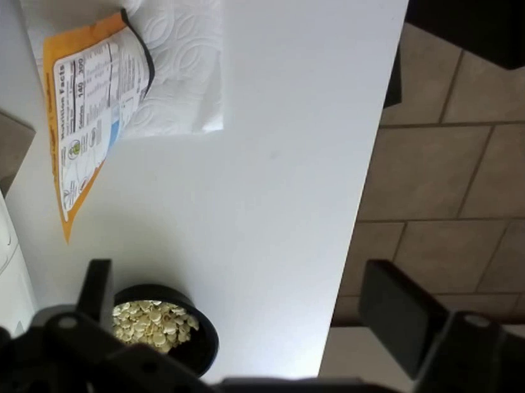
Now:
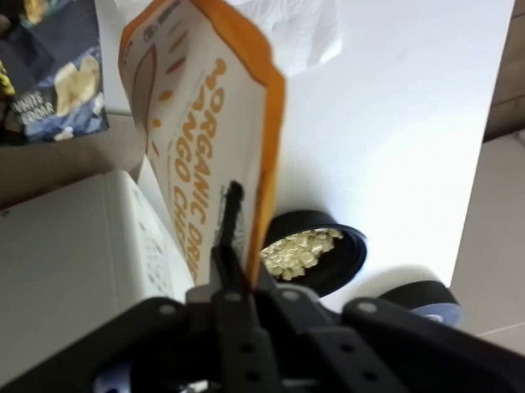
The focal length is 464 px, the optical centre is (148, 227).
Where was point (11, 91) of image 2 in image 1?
out of view
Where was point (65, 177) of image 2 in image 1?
out of view
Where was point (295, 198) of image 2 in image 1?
[160, 271]
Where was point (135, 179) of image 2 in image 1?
[3, 186]
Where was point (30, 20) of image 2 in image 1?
out of view
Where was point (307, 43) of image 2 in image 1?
[194, 109]
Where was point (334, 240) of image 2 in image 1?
[190, 330]
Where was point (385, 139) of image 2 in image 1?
[252, 238]
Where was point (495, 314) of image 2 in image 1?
out of view
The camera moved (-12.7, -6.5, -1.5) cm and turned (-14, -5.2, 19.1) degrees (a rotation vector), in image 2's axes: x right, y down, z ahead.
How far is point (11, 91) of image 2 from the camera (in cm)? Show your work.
In image 1: out of view, so can't triangulate
Depth ≈ 36.0 cm
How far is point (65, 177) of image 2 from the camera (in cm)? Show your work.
In image 1: out of view, so can't triangulate
Depth ≈ 51.7 cm
